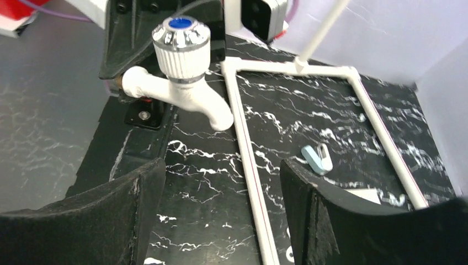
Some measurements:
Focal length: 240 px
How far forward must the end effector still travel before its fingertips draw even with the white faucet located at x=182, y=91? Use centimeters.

5.8

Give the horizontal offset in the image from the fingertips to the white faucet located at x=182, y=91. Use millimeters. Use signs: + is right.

-30

